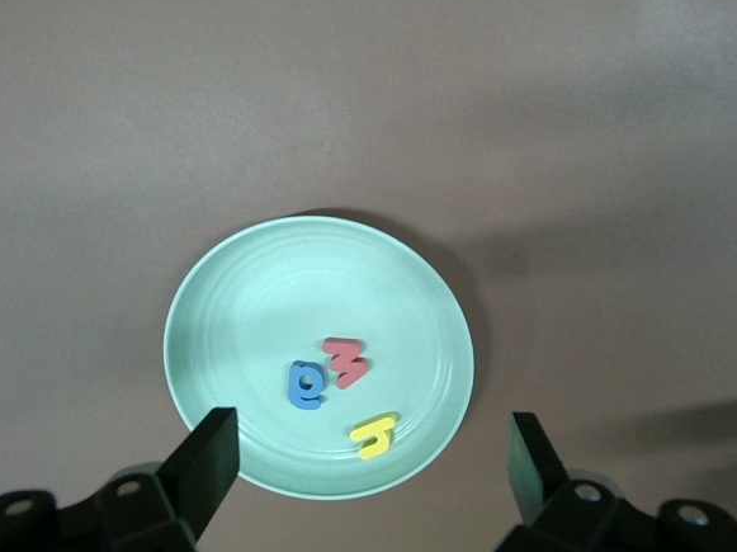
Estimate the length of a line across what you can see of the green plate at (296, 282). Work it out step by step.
Physical size ≈ 19.7 cm
Edge pixels: (209, 253), (432, 460)
Size in the image = √((432 - 209)² + (460 - 253)²) = 304 px
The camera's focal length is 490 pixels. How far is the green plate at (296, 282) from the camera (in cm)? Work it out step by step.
Distance from the camera = focal length × physical size / size in the image = 490 × 19.7 / 304 = 31.8 cm
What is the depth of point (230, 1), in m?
0.285
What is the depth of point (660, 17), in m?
0.285
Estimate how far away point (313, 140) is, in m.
0.305
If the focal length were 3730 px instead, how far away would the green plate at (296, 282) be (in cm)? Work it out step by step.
Distance from the camera = focal length × physical size / size in the image = 3730 × 19.7 / 304 = 241.7 cm
